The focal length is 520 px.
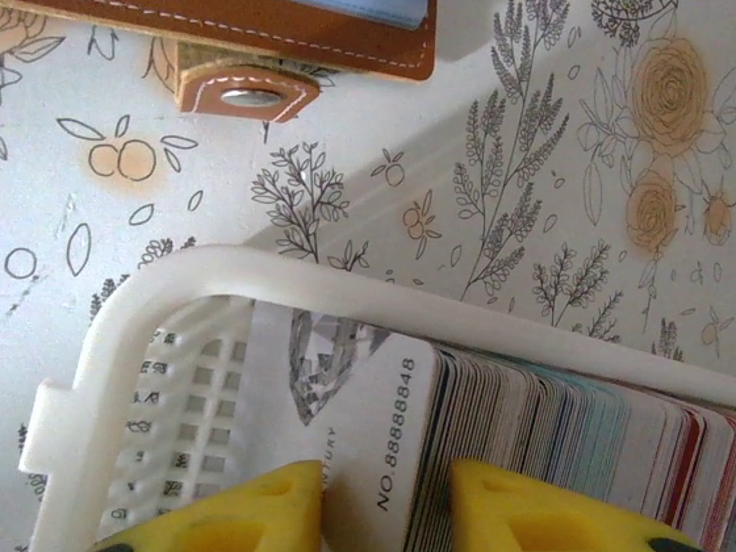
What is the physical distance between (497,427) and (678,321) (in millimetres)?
145

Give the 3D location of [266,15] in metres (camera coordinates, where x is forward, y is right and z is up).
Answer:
(0.115, -0.023, 0.058)

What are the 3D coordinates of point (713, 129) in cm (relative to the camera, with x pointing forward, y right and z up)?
(19.2, 13.1, 5.6)

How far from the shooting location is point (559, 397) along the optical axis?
99 millimetres

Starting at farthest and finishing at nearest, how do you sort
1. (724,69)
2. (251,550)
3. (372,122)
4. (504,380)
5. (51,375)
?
1. (724,69)
2. (372,122)
3. (51,375)
4. (504,380)
5. (251,550)

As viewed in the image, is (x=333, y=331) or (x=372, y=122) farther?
(x=372, y=122)

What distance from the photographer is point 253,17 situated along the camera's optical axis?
0.114m

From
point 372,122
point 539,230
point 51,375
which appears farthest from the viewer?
point 539,230

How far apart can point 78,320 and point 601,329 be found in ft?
0.534

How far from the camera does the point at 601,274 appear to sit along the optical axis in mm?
178

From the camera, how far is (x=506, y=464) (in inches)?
3.75

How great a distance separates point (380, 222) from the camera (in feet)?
0.463

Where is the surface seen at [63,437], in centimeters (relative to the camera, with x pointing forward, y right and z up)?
(7.9, -4.7, -2.5)

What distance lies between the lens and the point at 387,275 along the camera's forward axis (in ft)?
0.473

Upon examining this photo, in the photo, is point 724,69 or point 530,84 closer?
point 530,84

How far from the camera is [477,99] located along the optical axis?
0.149 metres

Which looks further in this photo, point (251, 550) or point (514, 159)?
point (514, 159)

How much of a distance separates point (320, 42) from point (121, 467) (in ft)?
0.364

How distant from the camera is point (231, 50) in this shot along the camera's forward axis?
11.6 centimetres

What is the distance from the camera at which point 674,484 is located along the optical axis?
119mm

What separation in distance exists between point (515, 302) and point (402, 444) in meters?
0.094

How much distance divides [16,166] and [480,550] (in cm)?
11.3

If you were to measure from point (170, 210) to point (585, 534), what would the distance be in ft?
0.342
